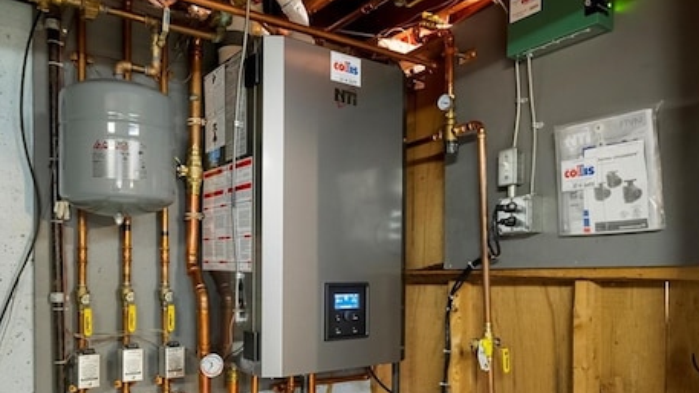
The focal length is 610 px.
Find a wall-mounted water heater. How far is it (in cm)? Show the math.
Location: (306, 205)
Opposite edges: (294, 40), (318, 370)
Size in pixels = sqrt((318 - 294)^2 + (370 - 40)^2) = 331 px
Actual size: about 78.3 cm
Depth = focal length * actual size / size in pixels = 610 * 78.3 / 331 = 144.3 cm
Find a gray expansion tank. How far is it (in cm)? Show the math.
Location: (115, 147)
Opposite edges: (100, 80), (130, 213)
Size in pixels = sqrt((130 - 100)^2 + (213 - 80)^2) = 136 px
Actual size: about 29.0 cm
Depth = focal length * actual size / size in pixels = 610 * 29.0 / 136 = 130.1 cm
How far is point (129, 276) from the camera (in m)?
1.503
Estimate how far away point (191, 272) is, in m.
1.547
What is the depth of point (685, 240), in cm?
119.2
